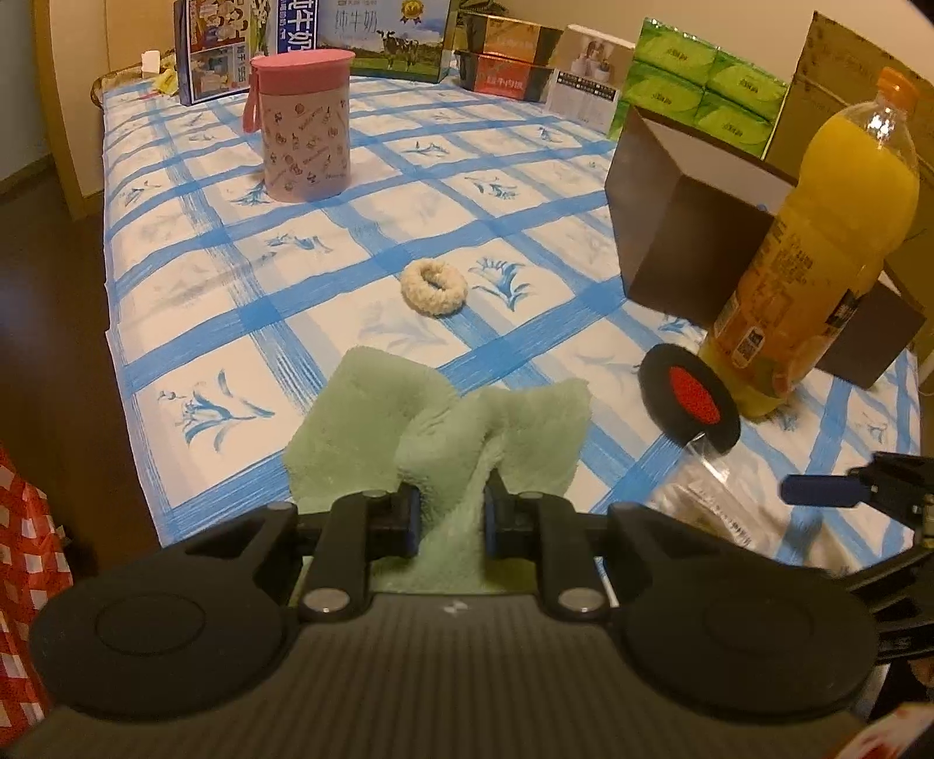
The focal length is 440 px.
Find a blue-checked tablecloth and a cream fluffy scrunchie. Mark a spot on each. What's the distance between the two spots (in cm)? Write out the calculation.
Blue-checked tablecloth: at (234, 281), depth ≈ 28.4 cm
Cream fluffy scrunchie: at (434, 286), depth ≈ 30.5 cm
Difference in the image plane ≈ 14.6 cm
Depth difference = 30.5 − 28.4 = 2.1 cm
Straight-line distance = √(difference in the image plane² + depth difference²) = √(14.6² + 2.1²) = 14.8 cm
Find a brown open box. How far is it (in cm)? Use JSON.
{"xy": [672, 234], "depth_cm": 28.3}
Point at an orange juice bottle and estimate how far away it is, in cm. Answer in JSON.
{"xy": [818, 246], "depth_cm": 18.6}
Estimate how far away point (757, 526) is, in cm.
20.9
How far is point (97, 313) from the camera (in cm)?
95.3
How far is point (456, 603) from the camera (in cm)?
6.0
